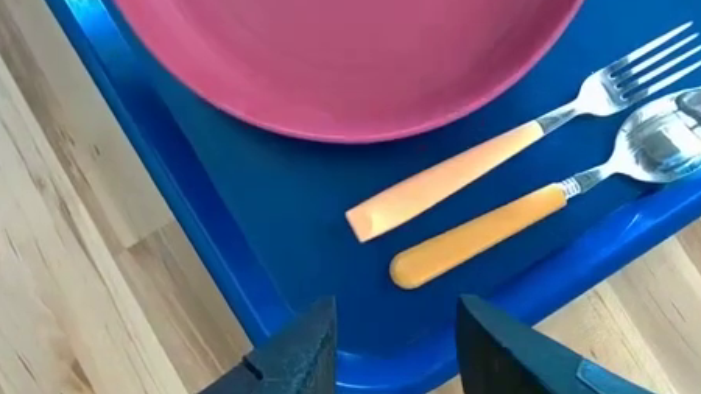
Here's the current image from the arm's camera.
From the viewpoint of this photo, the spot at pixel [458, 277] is 26.9 centimeters away.
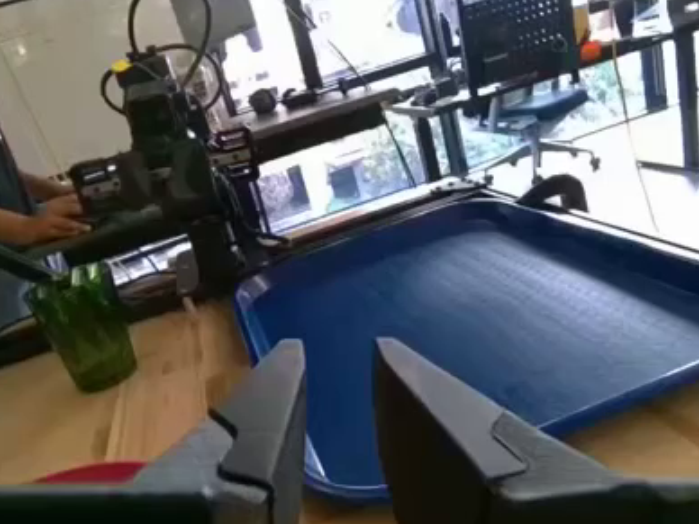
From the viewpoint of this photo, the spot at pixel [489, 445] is 6.8 centimeters away.
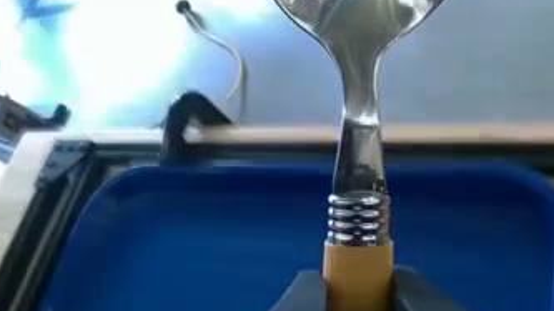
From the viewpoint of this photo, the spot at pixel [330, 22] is 10.3 centimeters away.
